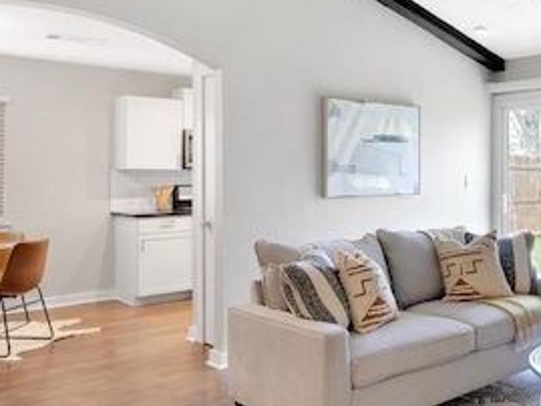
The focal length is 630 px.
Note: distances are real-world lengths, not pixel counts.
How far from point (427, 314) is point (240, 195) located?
156 centimetres

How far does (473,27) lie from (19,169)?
434 centimetres

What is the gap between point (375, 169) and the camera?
5.01 m

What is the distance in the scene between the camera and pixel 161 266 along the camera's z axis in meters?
6.54

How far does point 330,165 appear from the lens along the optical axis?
4.74 m

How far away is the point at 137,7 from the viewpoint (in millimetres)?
3940

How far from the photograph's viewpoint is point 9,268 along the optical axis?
4.91 metres

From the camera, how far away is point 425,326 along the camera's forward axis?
10.4ft

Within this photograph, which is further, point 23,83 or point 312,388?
point 23,83

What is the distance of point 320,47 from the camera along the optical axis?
471 cm

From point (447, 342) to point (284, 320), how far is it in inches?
33.5

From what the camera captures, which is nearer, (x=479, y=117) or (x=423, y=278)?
(x=423, y=278)

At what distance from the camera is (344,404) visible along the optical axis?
2.77 metres

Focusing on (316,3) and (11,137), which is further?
(11,137)

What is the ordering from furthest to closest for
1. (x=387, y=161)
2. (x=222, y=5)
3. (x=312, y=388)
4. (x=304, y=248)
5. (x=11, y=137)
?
(x=11, y=137), (x=387, y=161), (x=222, y=5), (x=304, y=248), (x=312, y=388)

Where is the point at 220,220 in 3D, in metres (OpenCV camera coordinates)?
(-0.31, 0.12, 4.33)

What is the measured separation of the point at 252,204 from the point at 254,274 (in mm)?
498

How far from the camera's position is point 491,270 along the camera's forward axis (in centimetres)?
377

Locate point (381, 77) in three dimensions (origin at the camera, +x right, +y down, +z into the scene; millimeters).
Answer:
(913, -1024, 5060)

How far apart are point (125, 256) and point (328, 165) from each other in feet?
9.06

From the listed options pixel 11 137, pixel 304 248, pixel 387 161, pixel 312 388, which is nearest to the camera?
pixel 312 388

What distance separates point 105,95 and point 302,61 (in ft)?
9.31

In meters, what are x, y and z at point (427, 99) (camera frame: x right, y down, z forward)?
(1.38, -0.91, 5.36)
